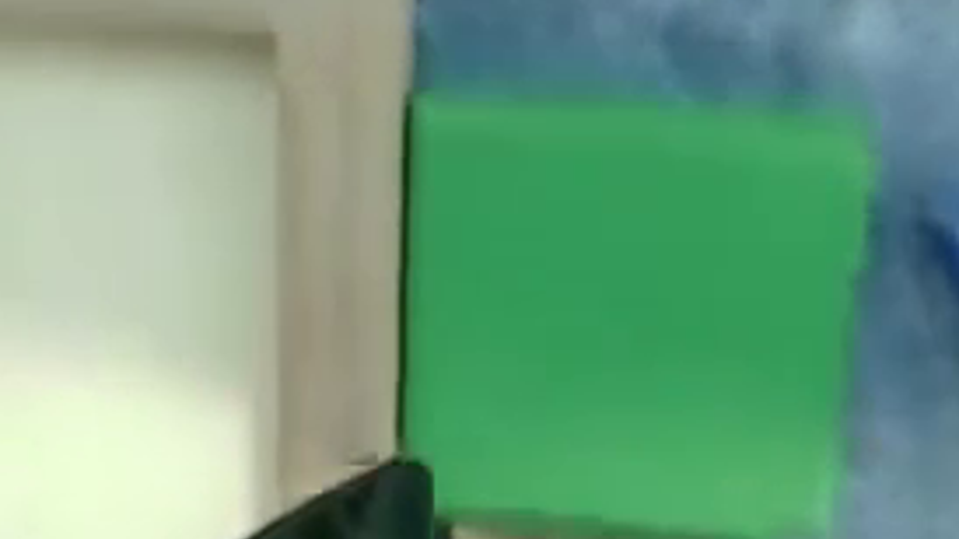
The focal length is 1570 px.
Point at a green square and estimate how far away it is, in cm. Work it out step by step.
Position in the image: (635, 274)
Edge pixels: (406, 308), (850, 335)
Apparent span = √((850 - 406)² + (335 - 308)²) = 445 px
True span ≈ 3.4 cm
Depth = focal length · true span / apparent span = 1570 · 3.4 / 445 = 12.0 cm
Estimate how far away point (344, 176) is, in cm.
12.0
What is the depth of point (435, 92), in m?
0.122
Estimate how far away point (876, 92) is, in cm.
12.5
